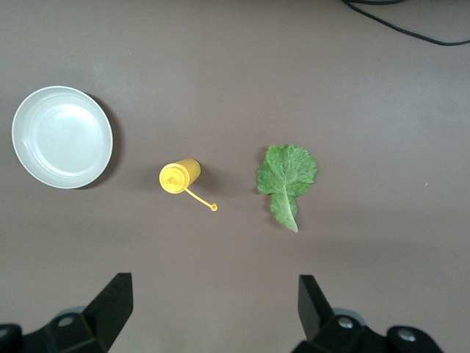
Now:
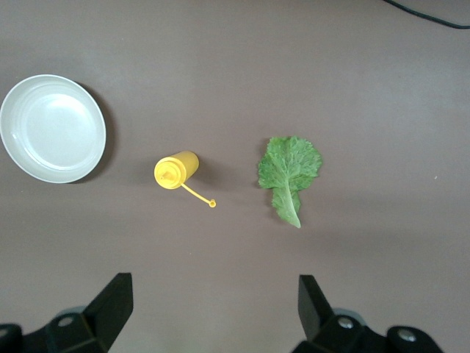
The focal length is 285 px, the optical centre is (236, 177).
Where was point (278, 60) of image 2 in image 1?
[276, 73]
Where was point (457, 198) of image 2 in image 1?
[447, 203]
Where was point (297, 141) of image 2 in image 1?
[294, 149]
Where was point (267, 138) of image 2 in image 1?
[266, 146]
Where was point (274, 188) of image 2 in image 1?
[272, 194]
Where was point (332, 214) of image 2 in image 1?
[328, 219]
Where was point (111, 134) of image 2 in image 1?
[117, 141]
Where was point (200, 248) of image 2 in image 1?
[201, 252]
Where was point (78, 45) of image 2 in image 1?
[88, 59]
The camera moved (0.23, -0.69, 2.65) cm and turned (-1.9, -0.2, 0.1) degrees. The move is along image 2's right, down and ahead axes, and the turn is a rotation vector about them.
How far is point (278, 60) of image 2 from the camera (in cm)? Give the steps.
Match in image 1: (276, 73)
Lens distortion: small
Corrected for the turn = (276, 73) rotated by (1.9, 0.2, -0.1) degrees = (277, 62)
Shift in y = 62 - 60 = 2 px, too small to triangulate
Estimated depth: about 51.9 cm
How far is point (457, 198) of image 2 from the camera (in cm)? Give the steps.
Match in image 1: (447, 203)
Lens distortion: small
Corrected for the turn = (447, 203) rotated by (1.9, 0.2, -0.1) degrees = (448, 193)
Shift in x = 448 - 457 = -9 px, too small to triangulate
Estimated depth: about 56.0 cm
